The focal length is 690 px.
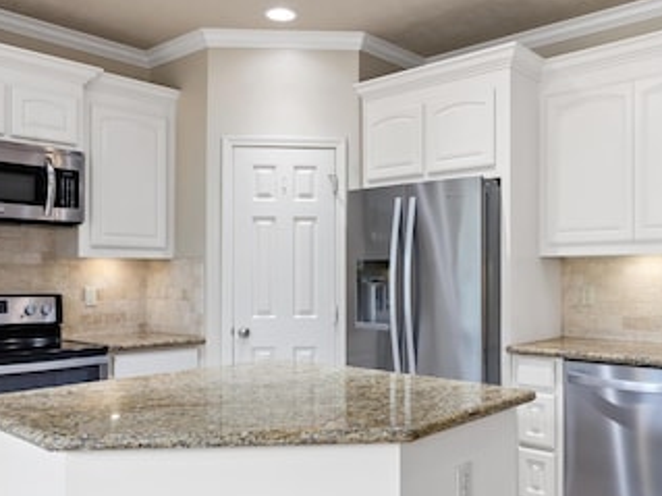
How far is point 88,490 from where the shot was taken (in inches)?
63.0

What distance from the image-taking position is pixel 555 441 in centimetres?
316

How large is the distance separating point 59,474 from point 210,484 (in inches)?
13.6

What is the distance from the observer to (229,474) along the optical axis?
5.27ft

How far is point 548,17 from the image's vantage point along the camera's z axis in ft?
12.4

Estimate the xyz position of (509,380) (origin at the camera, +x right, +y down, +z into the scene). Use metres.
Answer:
(0.88, 0.66, 3.32)

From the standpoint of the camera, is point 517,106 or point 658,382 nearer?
point 658,382

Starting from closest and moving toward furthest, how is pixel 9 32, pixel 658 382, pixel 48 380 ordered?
pixel 658 382
pixel 48 380
pixel 9 32

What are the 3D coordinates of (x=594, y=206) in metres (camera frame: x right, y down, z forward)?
(1.30, -0.20, 3.35)

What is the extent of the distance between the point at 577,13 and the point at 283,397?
2.82 meters

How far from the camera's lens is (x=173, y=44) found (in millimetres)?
4344

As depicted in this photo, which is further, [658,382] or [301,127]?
[301,127]

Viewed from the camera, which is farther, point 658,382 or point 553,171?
point 553,171

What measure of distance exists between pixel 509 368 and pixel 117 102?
2608mm

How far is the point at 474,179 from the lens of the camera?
337cm

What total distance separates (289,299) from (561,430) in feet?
5.53

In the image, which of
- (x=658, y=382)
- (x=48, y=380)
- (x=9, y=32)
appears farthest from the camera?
(x=9, y=32)

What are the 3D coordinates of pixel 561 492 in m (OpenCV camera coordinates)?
(1.09, 1.16, 3.13)

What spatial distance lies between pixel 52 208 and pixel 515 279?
2.37m

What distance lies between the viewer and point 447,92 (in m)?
3.63

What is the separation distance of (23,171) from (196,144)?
3.19ft

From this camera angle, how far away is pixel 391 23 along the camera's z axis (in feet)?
12.9

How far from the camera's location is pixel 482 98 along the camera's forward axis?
3482 millimetres
